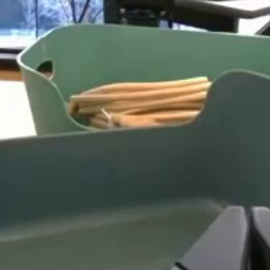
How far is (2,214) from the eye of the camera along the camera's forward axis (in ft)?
1.178

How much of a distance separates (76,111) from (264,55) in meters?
0.227

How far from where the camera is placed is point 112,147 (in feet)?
1.166

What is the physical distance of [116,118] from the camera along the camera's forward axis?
40.3cm

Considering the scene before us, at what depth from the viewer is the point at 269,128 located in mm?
347

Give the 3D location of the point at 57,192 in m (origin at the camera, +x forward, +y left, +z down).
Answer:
(0.361, 0.056, 0.043)

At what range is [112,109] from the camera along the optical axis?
16.51 inches

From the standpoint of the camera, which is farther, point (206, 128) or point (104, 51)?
point (104, 51)

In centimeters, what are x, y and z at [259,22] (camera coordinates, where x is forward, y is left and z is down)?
(104.8, -28.4, -25.7)

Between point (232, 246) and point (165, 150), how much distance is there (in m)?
0.287

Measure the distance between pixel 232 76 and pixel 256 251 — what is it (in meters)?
0.282

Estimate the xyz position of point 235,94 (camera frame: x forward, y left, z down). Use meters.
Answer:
(0.357, -0.078, -0.031)

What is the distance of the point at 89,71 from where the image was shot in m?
0.529

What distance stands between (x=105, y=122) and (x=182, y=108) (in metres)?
0.069

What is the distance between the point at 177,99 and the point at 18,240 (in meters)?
0.178

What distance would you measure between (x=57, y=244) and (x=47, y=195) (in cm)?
3.8

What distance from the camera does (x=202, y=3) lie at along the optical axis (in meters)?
1.012

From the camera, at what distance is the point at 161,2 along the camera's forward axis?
721 millimetres

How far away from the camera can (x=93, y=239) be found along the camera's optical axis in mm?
366
